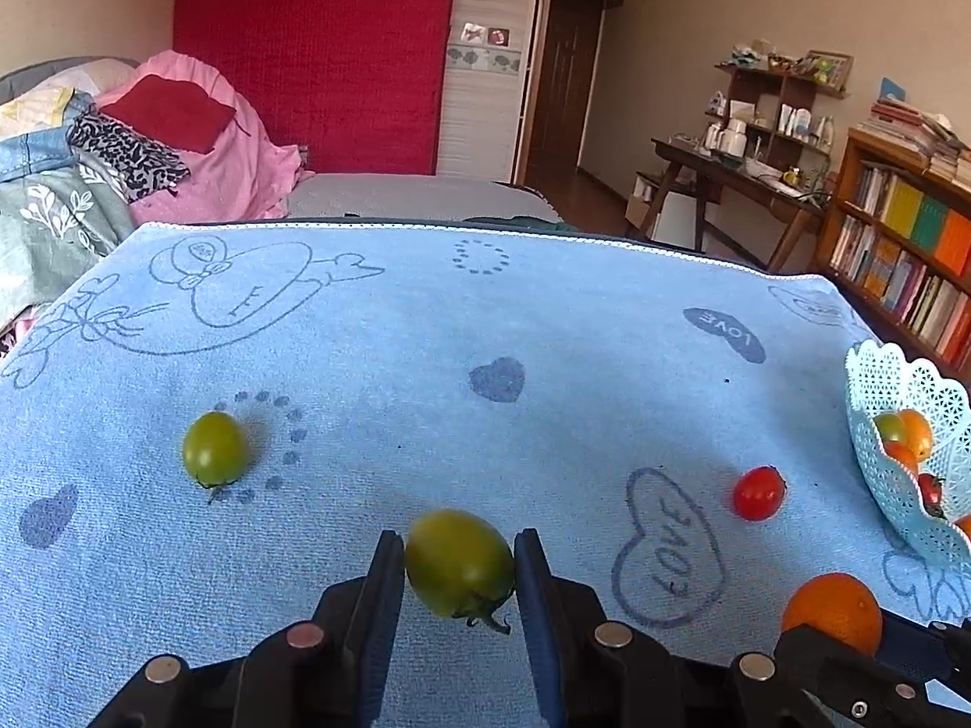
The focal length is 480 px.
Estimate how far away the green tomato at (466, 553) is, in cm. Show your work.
True size ~ 2.7 cm
Edges: (450, 616), (477, 516)
Apparent size = sqrt((477 - 450)**2 + (616 - 516)**2) = 104 px
Depth = focal length * true size / apparent size = 480 * 2.7 / 104 = 12.5 cm
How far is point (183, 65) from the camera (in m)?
1.299
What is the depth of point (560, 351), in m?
0.286
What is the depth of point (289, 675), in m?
0.066
